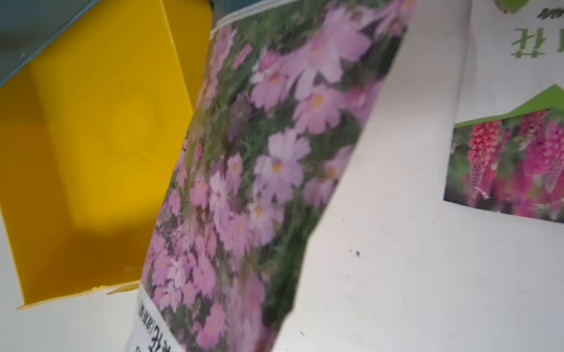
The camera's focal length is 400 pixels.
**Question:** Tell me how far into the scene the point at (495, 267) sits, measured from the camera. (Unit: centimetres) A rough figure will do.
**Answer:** 26 centimetres

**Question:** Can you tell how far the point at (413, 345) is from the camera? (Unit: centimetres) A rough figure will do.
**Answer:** 28 centimetres

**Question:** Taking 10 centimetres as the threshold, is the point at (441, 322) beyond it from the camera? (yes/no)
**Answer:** yes

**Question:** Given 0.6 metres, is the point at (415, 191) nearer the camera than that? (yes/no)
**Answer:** yes

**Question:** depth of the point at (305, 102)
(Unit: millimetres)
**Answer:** 83 millimetres

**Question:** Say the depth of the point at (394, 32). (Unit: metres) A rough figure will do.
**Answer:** 0.07 metres

